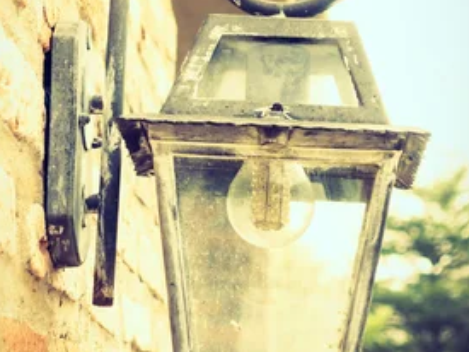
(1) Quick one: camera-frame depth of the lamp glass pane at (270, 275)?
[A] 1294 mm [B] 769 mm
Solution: [A]
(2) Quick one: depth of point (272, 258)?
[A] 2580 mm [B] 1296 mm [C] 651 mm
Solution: [B]
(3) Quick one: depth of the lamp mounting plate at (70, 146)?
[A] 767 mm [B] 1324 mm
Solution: [B]
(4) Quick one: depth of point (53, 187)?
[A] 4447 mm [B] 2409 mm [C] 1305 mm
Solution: [C]
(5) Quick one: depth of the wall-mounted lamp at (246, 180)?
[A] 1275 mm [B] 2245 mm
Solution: [A]
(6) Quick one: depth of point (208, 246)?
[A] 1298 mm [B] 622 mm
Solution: [A]
